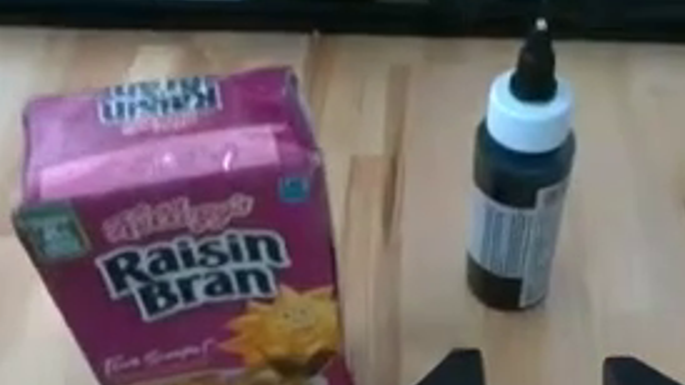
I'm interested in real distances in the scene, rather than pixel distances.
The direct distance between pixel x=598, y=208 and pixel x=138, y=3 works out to 26 centimeters.
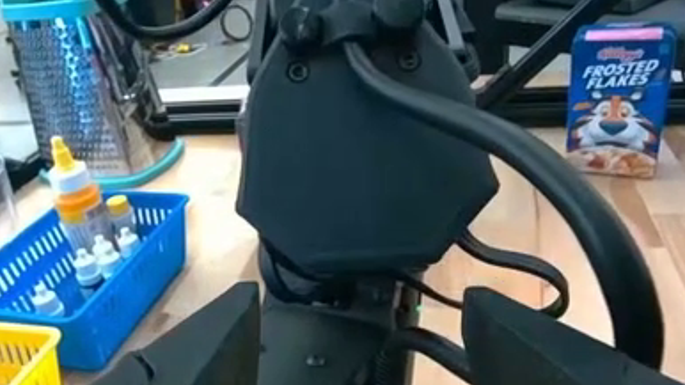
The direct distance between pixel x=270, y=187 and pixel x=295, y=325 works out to 6 centimeters.
